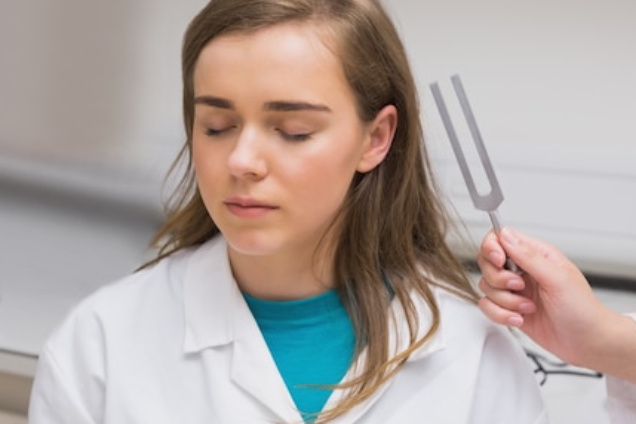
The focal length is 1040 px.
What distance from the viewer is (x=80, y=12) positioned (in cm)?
197

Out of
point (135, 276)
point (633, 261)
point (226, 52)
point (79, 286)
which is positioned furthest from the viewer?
point (79, 286)

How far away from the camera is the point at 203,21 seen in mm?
1041

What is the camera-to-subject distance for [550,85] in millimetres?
1594

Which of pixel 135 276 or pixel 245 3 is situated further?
pixel 135 276

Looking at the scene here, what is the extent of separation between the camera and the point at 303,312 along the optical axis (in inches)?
44.3

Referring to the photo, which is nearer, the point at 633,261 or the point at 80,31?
the point at 633,261

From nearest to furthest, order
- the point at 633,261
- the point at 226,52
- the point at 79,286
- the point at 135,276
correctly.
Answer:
the point at 226,52 → the point at 135,276 → the point at 633,261 → the point at 79,286

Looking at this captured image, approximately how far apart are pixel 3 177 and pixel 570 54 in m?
1.12

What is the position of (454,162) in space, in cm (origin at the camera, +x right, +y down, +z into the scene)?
(22, -8, 164)

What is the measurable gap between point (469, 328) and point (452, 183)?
56 centimetres

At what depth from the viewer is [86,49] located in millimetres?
1965

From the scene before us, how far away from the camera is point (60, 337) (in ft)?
3.71

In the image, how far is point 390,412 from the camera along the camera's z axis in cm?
108

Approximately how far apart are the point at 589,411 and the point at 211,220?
0.60 meters

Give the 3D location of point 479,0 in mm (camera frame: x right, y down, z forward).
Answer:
(256, -334, 1631)

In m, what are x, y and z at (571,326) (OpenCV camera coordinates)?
(0.27, 0.12, 1.10)

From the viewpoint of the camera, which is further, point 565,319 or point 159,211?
point 159,211

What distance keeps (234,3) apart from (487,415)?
0.50 m

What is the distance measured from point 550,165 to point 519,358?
1.79ft

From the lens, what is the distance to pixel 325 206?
1.04 meters

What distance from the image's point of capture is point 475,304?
1.16 metres

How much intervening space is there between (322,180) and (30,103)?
3.83 feet
